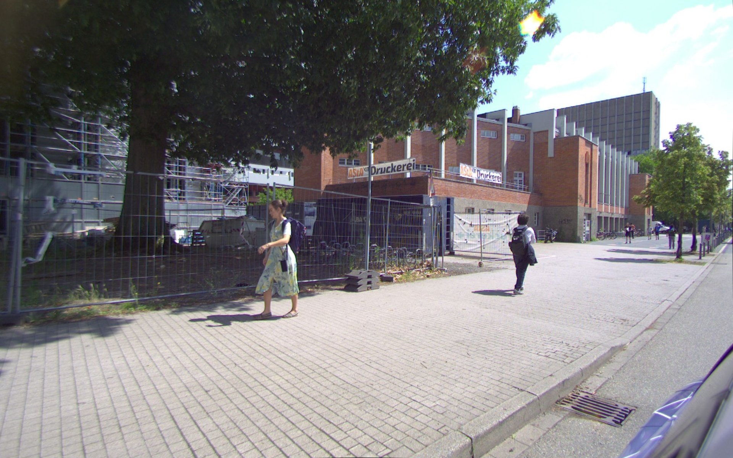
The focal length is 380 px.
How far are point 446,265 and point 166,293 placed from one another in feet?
29.9

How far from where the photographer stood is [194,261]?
443 inches

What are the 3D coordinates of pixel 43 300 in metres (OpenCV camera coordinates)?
(-5.08, 1.17, 6.05)

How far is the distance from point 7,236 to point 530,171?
1433 inches

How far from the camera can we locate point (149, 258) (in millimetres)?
11081

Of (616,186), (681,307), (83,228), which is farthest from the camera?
(616,186)

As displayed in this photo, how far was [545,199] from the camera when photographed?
34.5 meters

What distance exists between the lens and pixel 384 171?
24818 millimetres

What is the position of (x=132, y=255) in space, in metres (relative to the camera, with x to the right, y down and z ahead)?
(-6.82, 0.89, 11.29)

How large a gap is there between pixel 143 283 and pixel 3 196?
15.7 metres

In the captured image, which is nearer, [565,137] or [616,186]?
[565,137]

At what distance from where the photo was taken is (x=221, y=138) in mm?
11720

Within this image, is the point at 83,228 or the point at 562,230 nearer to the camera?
the point at 83,228

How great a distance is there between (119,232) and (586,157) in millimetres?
35923

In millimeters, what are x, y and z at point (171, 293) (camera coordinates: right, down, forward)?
(-3432, 1196, 6854)

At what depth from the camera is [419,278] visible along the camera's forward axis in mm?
9820

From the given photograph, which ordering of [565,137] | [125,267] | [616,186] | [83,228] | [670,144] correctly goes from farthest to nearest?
[616,186] → [565,137] → [83,228] → [670,144] → [125,267]

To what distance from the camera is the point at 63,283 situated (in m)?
7.79

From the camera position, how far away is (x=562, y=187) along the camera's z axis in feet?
110

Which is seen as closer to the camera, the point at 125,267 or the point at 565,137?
the point at 125,267

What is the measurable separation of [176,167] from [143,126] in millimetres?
21042

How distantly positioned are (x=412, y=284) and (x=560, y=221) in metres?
29.9

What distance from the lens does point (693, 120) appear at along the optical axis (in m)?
17.3
